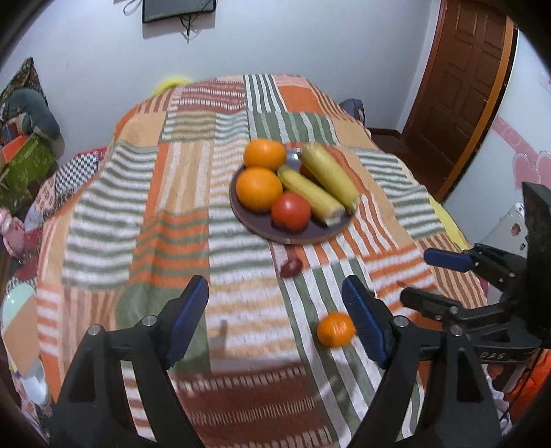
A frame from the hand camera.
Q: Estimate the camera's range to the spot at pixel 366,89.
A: 139.8cm
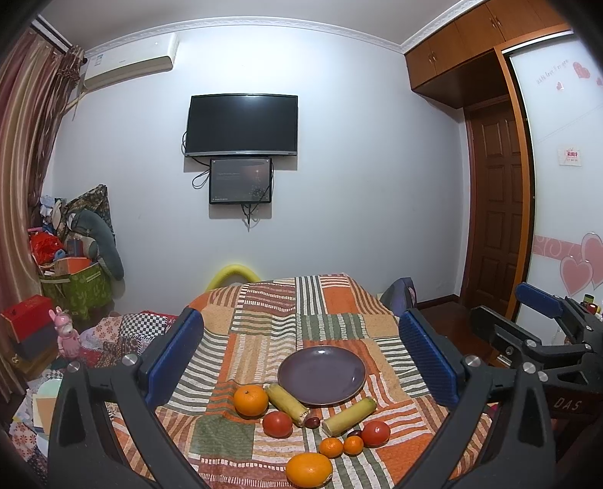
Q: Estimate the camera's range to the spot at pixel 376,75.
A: 150.2cm
